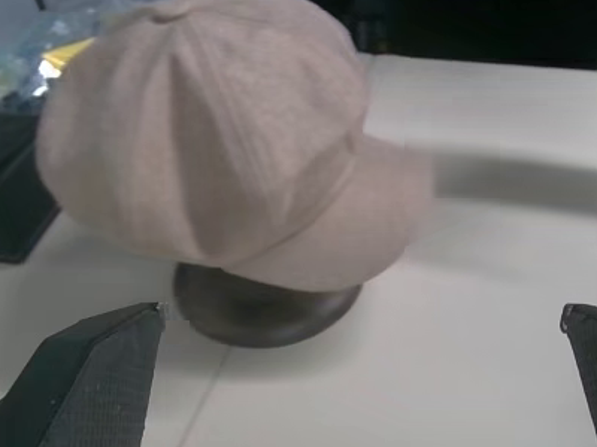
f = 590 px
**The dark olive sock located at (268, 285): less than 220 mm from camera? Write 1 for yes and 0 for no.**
No dark olive sock in view.

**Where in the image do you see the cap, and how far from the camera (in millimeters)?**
(220, 125), 291 mm

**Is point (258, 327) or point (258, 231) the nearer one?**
point (258, 231)

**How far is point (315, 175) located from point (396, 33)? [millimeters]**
680

